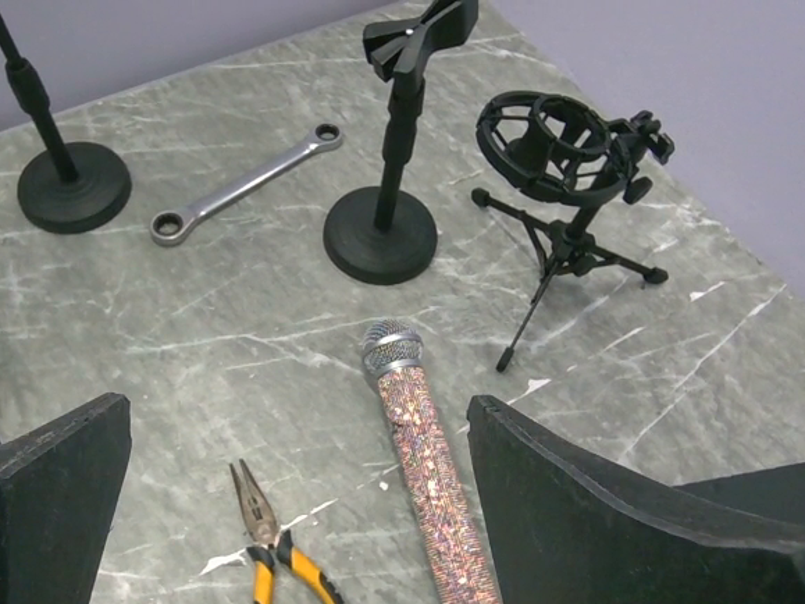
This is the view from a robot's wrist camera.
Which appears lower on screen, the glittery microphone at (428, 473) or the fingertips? The glittery microphone at (428, 473)
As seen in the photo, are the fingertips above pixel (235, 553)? Yes
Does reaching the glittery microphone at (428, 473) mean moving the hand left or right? Right
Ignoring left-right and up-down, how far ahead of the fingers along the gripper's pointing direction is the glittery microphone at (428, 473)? 12.3 cm
